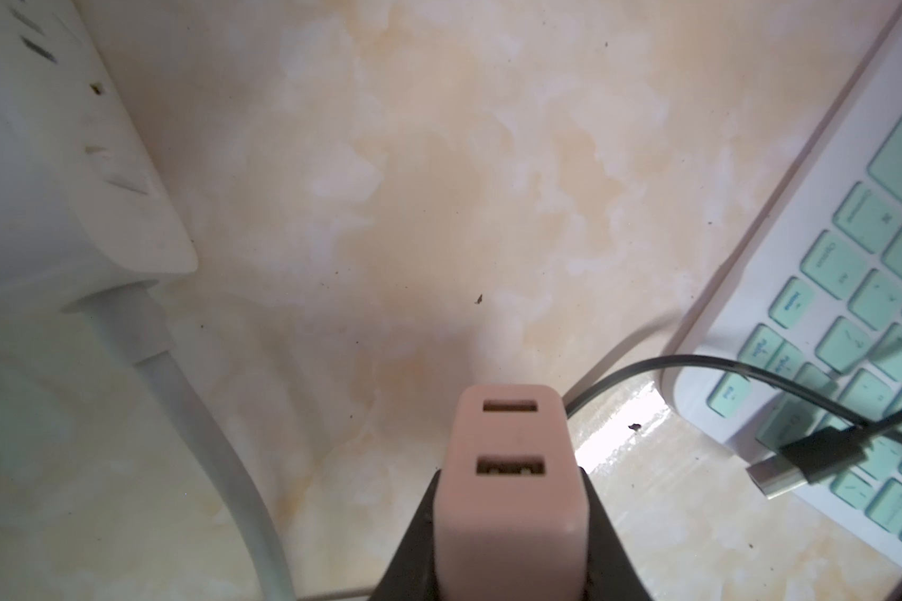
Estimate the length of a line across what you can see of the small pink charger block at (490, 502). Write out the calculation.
Real size ≈ 2.5 cm
Opposite edges: (434, 502), (587, 502)
Size in pixels = 587 − 434 = 153 px
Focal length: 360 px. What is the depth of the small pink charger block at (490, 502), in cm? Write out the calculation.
Distance = focal length × real size ÷ size in pixels = 360 × 2.5 ÷ 153 = 5.9 cm
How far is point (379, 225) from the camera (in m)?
0.109
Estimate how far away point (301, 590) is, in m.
0.124
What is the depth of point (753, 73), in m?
0.109
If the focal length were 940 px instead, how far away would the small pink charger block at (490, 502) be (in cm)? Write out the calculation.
Distance = focal length × real size ÷ size in pixels = 940 × 2.5 ÷ 153 = 15.4 cm
